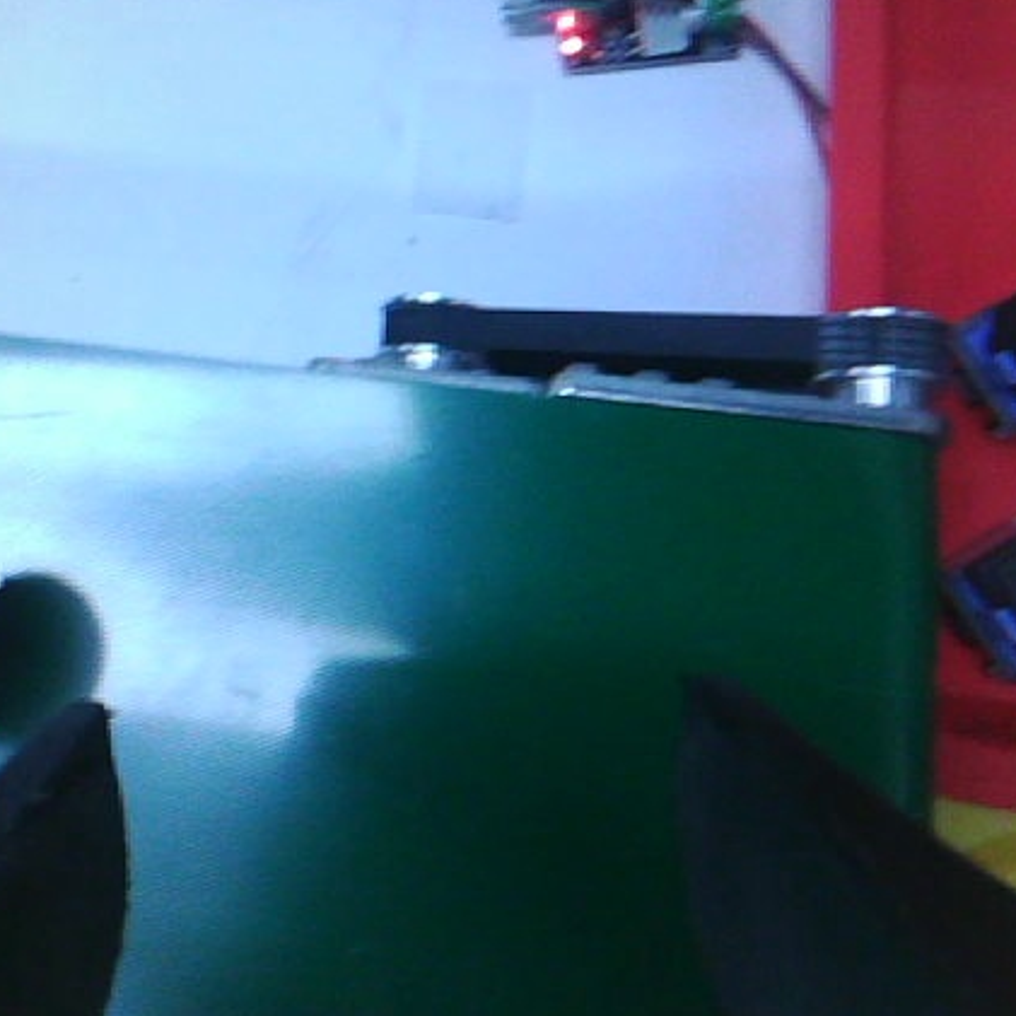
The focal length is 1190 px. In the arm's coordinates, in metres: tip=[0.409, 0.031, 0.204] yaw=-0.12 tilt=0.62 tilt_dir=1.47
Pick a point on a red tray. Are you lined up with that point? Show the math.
Red tray: at (997, 27)
Going straight down, the gripper lands at: (424, 778)
Gap right in the picture ~ 0.159 m
Gap up in the picture ~ 0.193 m
Picture right, in the arm's axes = (cos(yaw), sin(yaw)) = (cos(-0.12), sin(-0.12)) = (0.993, -0.120)
Picture up, in the arm's axes = (-sin(yaw), cos(yaw)) = (0.120, 0.993)
Move = gap right * picture right + gap up * picture up = 0.159 * (0.993, -0.120) + 0.193 * (0.120, 0.993) = (0.181, 0.173) m
Target = tip + move = (0.409, 0.031) + (0.181, 0.173) = (0.590, 0.204) m
Length of the move = sqrt(0.181**2 + 0.173**2) = 0.250 m
Lined up (within 0.02 m)? 0.250 >= 0.02, so no
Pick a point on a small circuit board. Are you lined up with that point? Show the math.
Small circuit board: at (638, 8)
Going straight down, the gripper lands at: (424, 778)
Gap right in the picture ~ 0.062 m
Gap up in the picture ~ 0.202 m
Picture right, in the arm's axes = (cos(yaw), sin(yaw)) = (cos(-0.12), sin(-0.12)) = (0.993, -0.120)
Picture up, in the arm's axes = (-sin(yaw), cos(yaw)) = (0.120, 0.993)
Move = gap right * picture right + gap up * picture up = 0.062 * (0.993, -0.120) + 0.202 * (0.120, 0.993) = (0.086, 0.193) m
Target = tip + move = (0.409, 0.031) + (0.086, 0.193) = (0.495, 0.224) m
Length of the move = sqrt(0.086**2 + 0.193**2) = 0.211 m
Lined up (within 0.02 m)? 0.211 >= 0.02, so no
